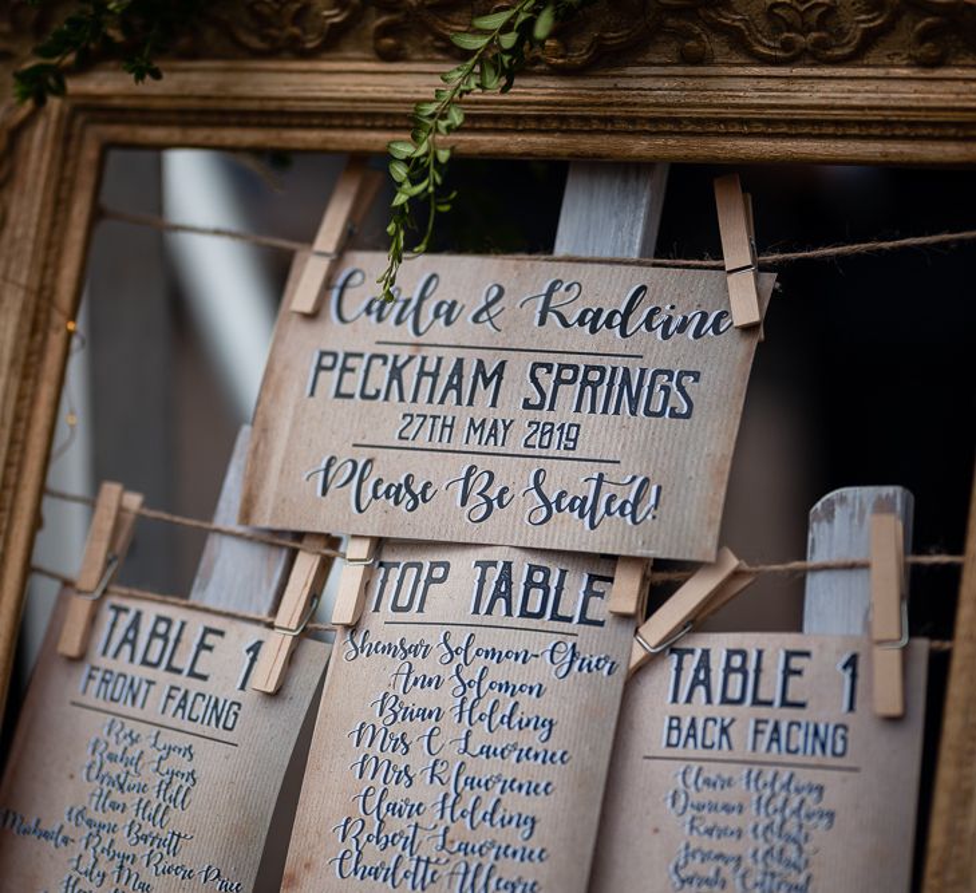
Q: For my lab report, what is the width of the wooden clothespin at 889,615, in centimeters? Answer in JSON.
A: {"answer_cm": 1.1}
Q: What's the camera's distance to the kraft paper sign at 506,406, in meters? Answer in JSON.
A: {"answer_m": 0.723}
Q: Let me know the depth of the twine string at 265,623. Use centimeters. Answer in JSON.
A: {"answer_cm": 74.6}
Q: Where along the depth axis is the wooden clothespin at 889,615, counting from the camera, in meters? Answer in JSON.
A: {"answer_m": 0.667}
